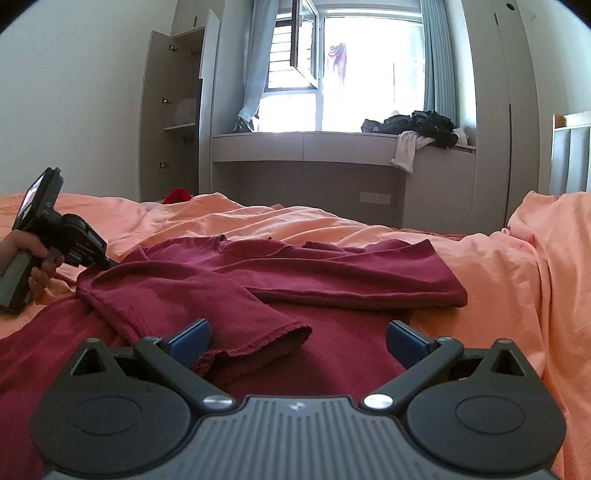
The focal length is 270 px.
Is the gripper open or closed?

The gripper is open.

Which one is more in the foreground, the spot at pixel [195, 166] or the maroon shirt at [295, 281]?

The maroon shirt at [295, 281].

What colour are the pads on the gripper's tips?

Blue

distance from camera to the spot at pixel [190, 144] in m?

About 2.29 metres.

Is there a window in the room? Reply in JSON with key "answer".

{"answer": "yes"}

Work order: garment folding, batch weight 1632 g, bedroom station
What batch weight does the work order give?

The batch weight given is 1632 g.

